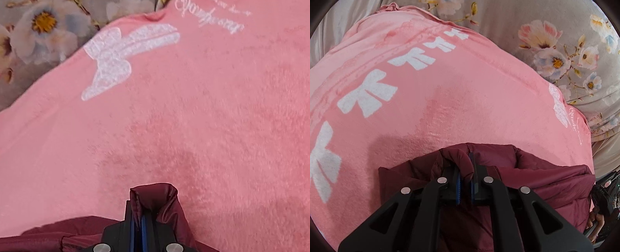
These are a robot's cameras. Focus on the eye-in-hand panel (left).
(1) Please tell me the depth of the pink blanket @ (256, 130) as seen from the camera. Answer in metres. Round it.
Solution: Roughly 0.17 metres.
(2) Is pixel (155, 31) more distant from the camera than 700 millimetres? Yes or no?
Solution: No.
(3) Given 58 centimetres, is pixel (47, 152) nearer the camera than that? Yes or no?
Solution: Yes.
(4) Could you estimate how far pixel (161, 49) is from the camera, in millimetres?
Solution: Roughly 360 millimetres.
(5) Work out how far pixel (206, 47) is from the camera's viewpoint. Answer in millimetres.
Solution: Roughly 302 millimetres.
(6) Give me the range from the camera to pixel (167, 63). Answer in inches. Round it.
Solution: Roughly 12 inches.
